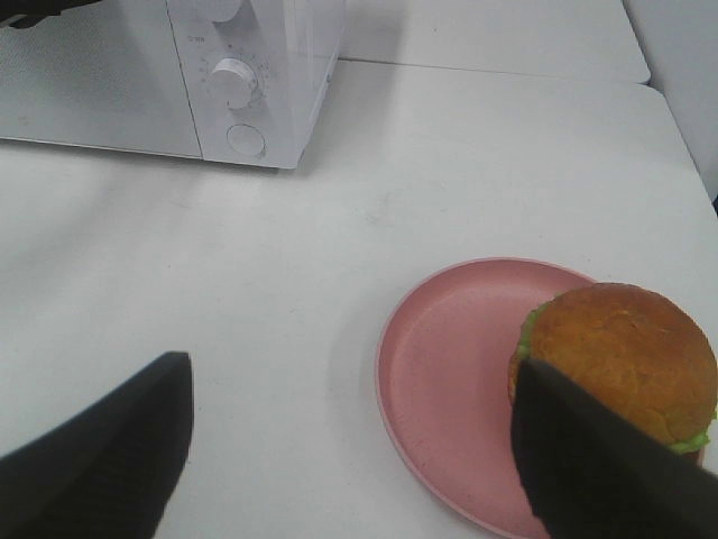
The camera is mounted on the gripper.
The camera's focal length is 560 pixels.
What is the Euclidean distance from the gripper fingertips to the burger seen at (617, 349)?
9.0 in
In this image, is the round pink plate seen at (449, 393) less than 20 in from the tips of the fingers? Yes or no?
Yes
